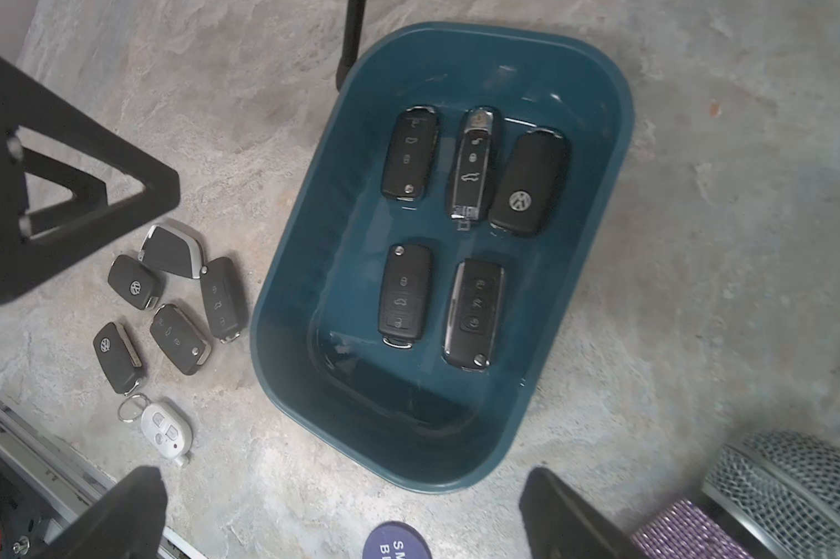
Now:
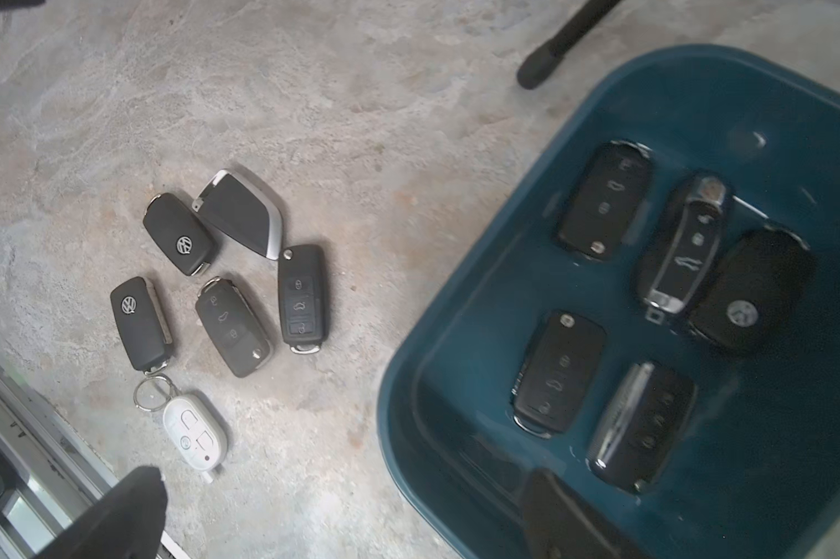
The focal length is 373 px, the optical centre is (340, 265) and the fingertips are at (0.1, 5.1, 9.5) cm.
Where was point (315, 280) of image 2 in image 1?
[226, 281]
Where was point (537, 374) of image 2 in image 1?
[387, 298]
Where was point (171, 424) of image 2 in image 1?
[147, 428]
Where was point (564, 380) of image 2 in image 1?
[406, 296]
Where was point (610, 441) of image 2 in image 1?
[449, 332]
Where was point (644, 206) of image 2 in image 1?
[442, 147]
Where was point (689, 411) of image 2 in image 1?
[501, 289]
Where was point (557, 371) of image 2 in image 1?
[400, 291]
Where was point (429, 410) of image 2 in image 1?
[322, 354]
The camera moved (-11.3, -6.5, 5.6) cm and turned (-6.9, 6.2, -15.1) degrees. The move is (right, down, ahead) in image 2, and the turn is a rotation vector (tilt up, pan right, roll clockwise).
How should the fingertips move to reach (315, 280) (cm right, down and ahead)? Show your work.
Match in image 1: (226, 281)
Lens distortion: small
Without the rotation = (226, 281) rotated by (6.9, -6.2, 15.1) degrees = (185, 199)
Disparity in x = 185 - 315 = -130 px
Pixels from centre = 185 - 340 = -155 px
Depth = (focal length * move right - pixels from centre * move ahead) / disparity = (373 * (-11.3) - (-155) * 5.6) / (-130) = (-4214.9 - (-868)) / (-130) = -3346.9 / (-130) = 25.7 cm
Right of the camera = (x - centre x) * depth / focal length = (315 - 340) * 25.7 / 373 = -1.7 cm
Down from the camera = (y - centre y) * depth / focal length = (280 - 265) * 25.7 / 373 = 1.0 cm
From the fingertips = (right, down, depth) - fingertips = (-1.7, 1.0, 25.7) - (0.1, 5.1, 9.5) = (-1.8, -4.1, 16.2) cm
Would closing now pinch that exact spot? no
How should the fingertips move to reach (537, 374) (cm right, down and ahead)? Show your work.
Match in image 1: (387, 298)
Lens distortion: small
Without the rotation = (387, 298) rotated by (6.9, -6.2, 15.1) degrees = (342, 259)
Disparity in x = 342 - 537 = -195 px
Pixels from centre = 342 - 340 = 2 px
Depth = (focal length * move right - pixels from centre * move ahead) / disparity = (373 * (-11.3) - 2 * 5.6) / (-195) = (-4214.9 - 11.2) / (-195) = -4226.1 / (-195) = 21.7 cm
Right of the camera: about 11.5 cm
Down from the camera: about 5.9 cm
From the fingertips = (right, down, depth) - fingertips = (11.5, 5.9, 21.7) - (0.1, 5.1, 9.5) = (11.4, 0.8, 12.2) cm
Would closing now pinch that exact spot? no
